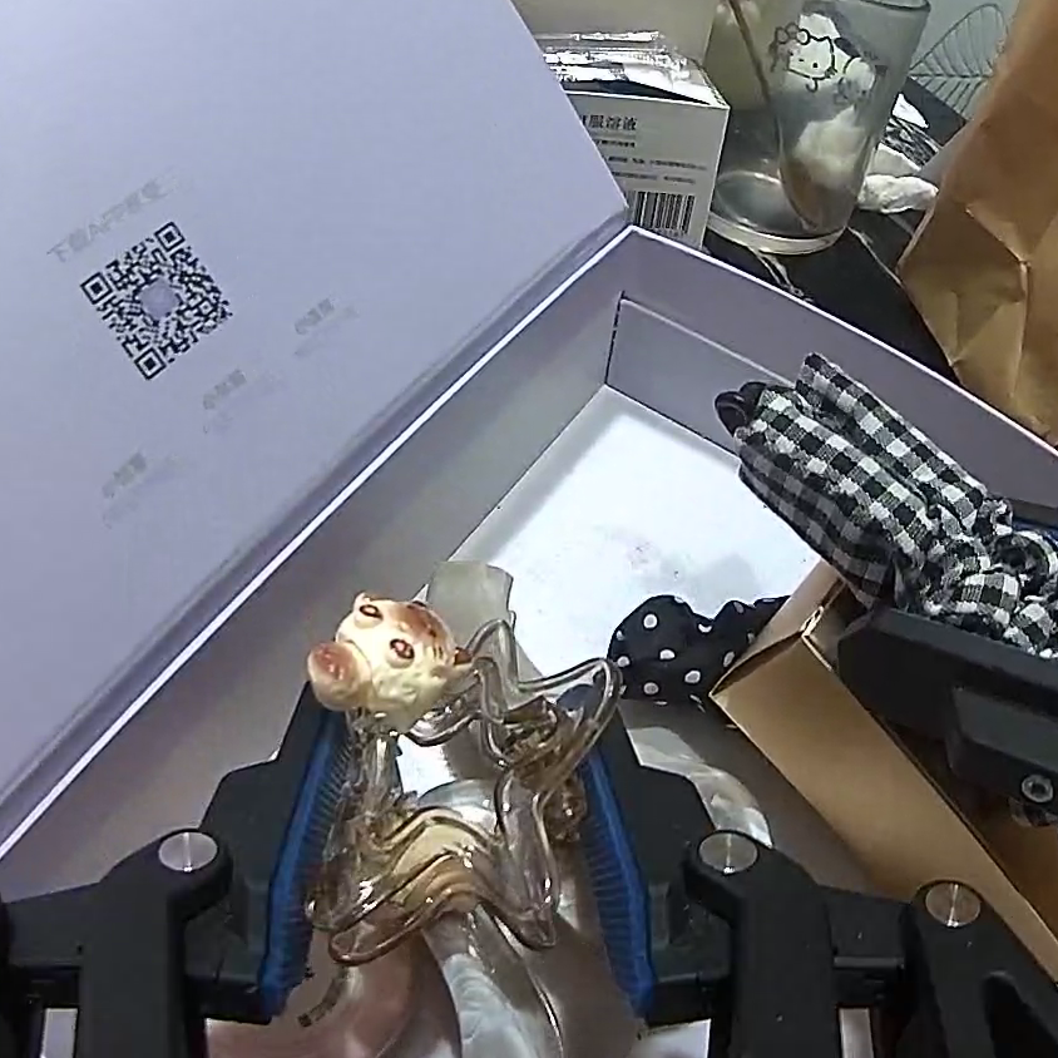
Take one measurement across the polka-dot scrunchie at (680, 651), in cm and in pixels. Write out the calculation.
Actual span ≈ 1.7 cm
Edge pixels: (694, 698), (696, 611)
Span in pixels = sqrt((696 - 694)^2 + (698 - 611)^2) = 87 px
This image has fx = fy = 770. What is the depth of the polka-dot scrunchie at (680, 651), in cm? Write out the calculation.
Depth = focal length * actual span / span in pixels = 770 * 1.7 / 87 = 15.0 cm
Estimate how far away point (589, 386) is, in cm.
20.5
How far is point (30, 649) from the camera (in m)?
0.100
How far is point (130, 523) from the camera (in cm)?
10.9
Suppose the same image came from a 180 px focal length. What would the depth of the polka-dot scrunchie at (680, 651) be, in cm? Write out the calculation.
Depth = focal length * actual span / span in pixels = 180 * 1.7 / 87 = 3.5 cm
